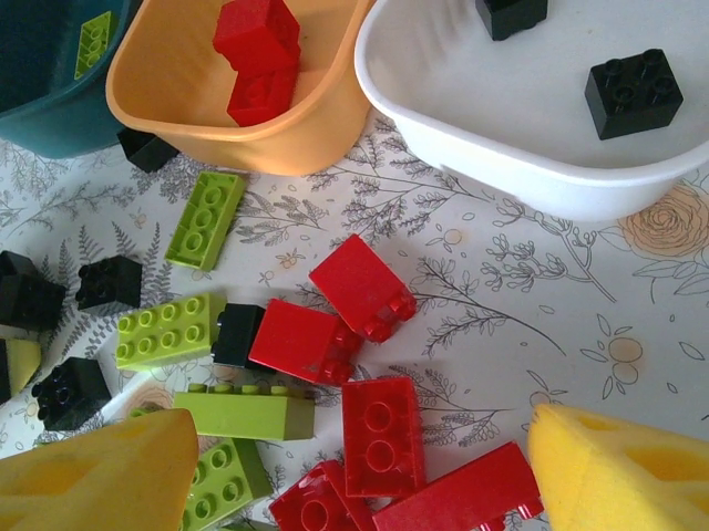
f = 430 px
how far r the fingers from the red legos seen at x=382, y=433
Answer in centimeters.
Around 10.2 cm to the red legos seen at x=382, y=433.

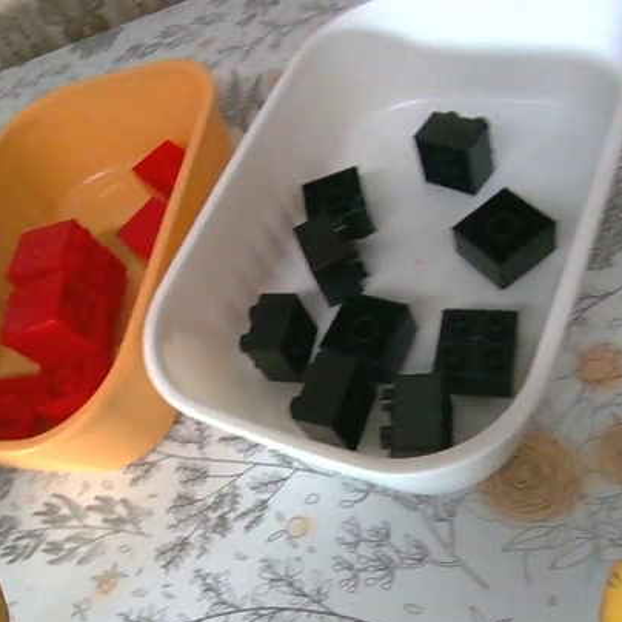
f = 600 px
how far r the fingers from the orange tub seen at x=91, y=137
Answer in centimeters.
Around 38.7 cm to the orange tub seen at x=91, y=137.

